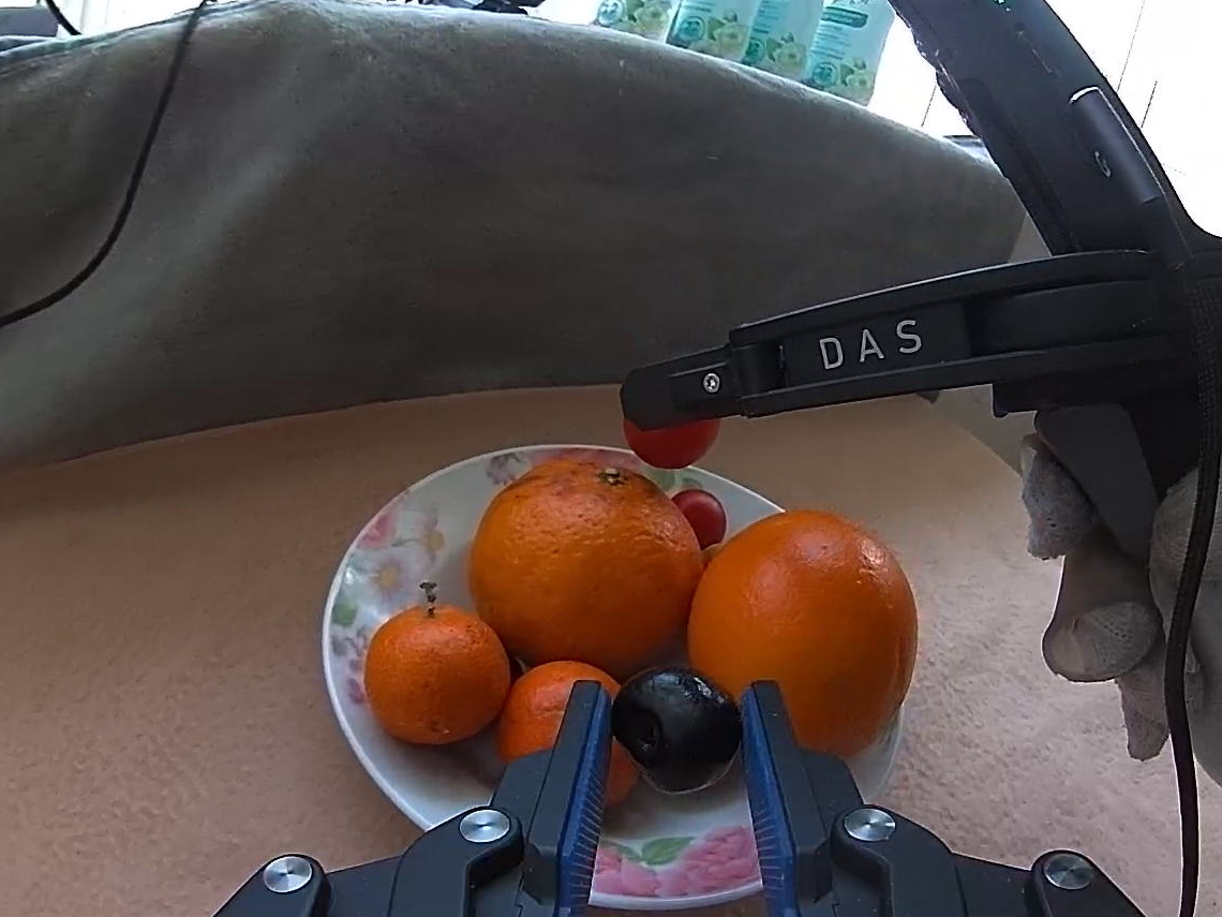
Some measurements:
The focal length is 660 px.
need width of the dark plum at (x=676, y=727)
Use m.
0.026
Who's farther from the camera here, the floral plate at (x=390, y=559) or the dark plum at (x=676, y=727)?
floral plate
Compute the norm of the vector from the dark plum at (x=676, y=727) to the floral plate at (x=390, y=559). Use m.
0.122
